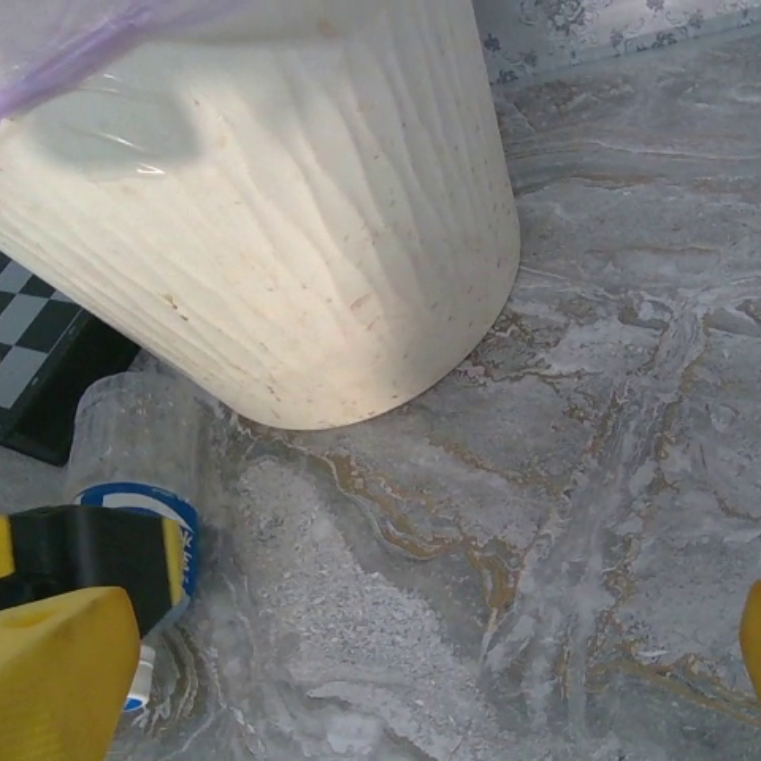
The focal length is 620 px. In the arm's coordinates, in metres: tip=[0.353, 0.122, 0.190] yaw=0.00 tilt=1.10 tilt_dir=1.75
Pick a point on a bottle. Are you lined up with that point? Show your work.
Bottle: pixel (140, 420)
Where the gripper would land if it went straight down: (598, 738)
Error right in the image ≈ -0.242 m
Error up in the image ≈ 0.178 m
Image right, in the arm's axes = (cos(yaw), sin(yaw)) = (cos(0.00), sin(0.00)) = (1.000, 0.000)
Image up, in the arm's axes = (-sin(yaw), cos(yaw)) = (0.000, 1.000)
Move = error right * image right + error up * image up = -0.242 * (1.000, 0.000) + 0.178 * (0.000, 1.000) = (-0.242, 0.178) m
Goal = tip + move = (0.353, 0.122) + (-0.242, 0.178) = (0.111, 0.300) m
Distance to move = sqrt((-0.242)^2 + 0.178^2) = 0.300 m
Lined up (within 0.02 m)? 0.300 >= 0.02, so no
